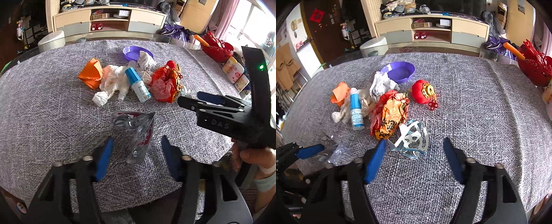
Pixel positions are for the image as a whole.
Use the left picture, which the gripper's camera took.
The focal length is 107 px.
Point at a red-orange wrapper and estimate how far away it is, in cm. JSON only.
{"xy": [164, 84], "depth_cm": 16.5}
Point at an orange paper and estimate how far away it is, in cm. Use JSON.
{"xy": [90, 74], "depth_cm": 14.0}
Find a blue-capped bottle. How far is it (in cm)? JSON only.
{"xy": [138, 85], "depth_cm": 15.3}
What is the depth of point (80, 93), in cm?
15.4
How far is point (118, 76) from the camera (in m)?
0.162
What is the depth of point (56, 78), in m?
0.159
